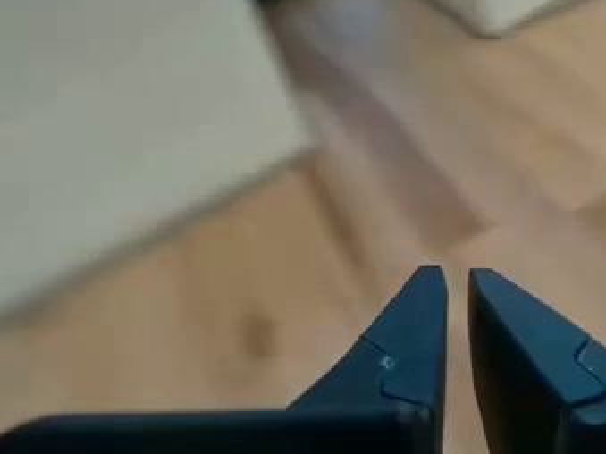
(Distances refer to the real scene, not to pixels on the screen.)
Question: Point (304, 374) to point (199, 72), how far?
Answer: 8.0 inches

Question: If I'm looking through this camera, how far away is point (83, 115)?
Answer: 15.4 inches

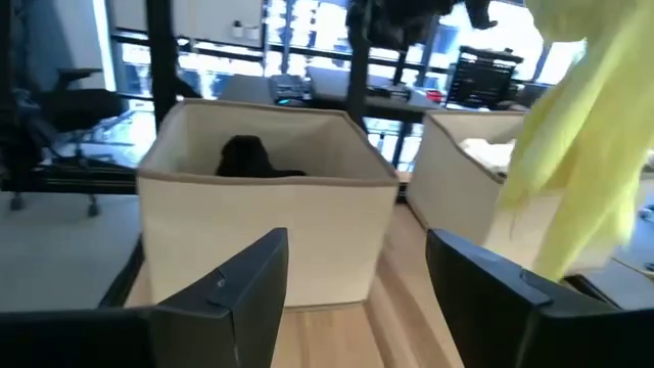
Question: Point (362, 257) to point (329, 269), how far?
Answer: 1.8 inches

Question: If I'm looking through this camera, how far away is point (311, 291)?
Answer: 17.8 inches

